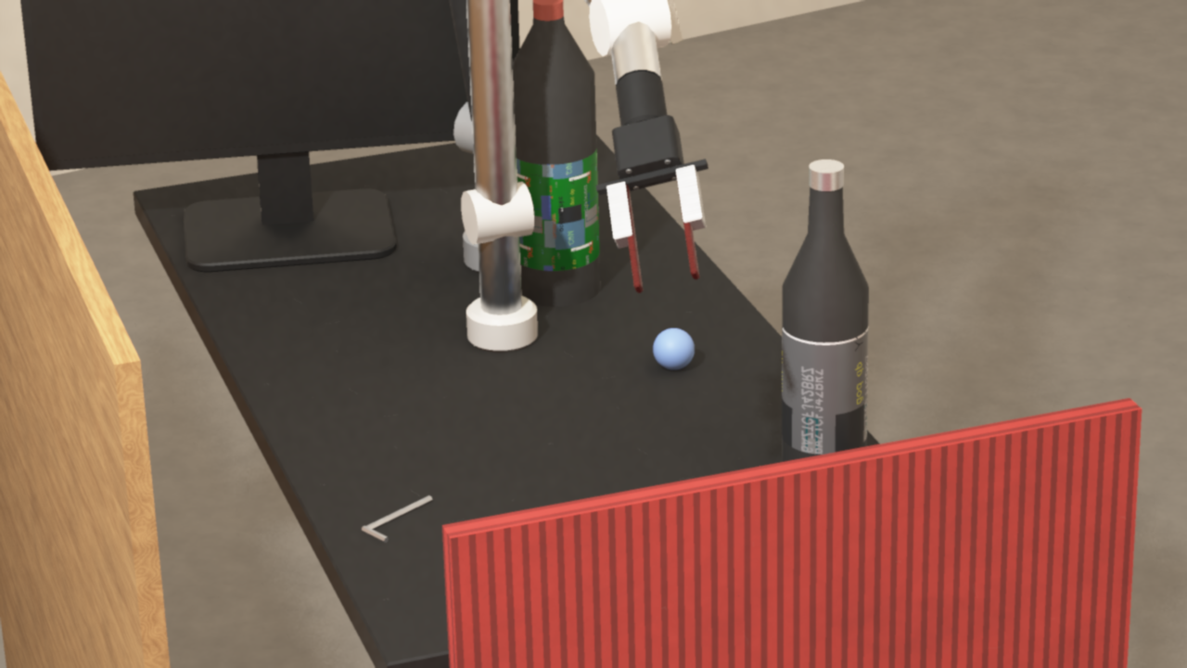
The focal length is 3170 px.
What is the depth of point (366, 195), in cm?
343.6
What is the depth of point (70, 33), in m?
3.240
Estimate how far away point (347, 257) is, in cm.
330.2
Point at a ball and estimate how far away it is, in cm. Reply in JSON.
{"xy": [673, 349], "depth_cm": 303.5}
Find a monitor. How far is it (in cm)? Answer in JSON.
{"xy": [248, 105], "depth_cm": 330.0}
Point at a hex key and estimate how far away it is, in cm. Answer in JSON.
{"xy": [392, 517], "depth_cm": 280.3}
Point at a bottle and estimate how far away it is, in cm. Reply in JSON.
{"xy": [556, 161], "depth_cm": 312.5}
